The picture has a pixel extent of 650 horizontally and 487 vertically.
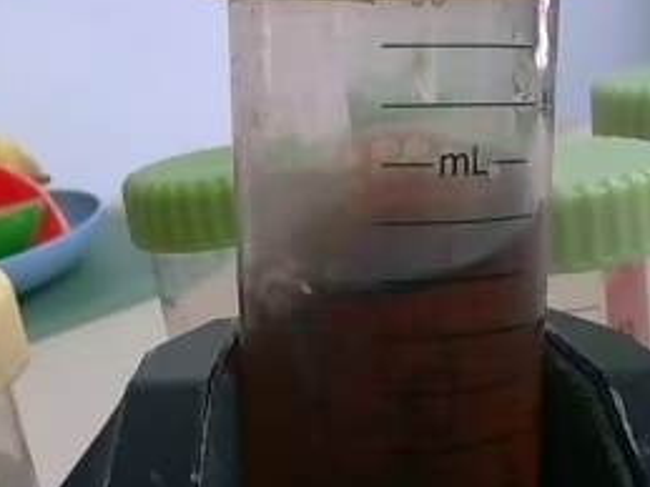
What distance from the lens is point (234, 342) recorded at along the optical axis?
0.299 ft

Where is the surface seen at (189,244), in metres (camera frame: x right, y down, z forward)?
(-0.024, 0.000, 0.175)

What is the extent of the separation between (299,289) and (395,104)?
1.7 cm

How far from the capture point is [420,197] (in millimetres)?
77

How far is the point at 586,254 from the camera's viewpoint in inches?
5.52

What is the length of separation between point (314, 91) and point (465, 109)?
12 mm

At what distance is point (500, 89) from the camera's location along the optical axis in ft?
0.256

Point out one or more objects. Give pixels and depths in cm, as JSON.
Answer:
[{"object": "brown tube", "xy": [397, 382], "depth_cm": 7.8}]

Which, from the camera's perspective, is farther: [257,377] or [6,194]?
[6,194]

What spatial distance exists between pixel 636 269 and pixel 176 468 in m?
0.096

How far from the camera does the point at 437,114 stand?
76 millimetres

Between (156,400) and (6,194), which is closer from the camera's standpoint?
(156,400)

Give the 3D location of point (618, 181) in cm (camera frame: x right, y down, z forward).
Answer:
(4.1, -0.9, 14.0)

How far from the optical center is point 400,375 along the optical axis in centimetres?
7.8

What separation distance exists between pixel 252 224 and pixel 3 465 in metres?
0.071

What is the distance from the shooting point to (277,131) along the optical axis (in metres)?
0.080

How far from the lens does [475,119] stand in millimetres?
77
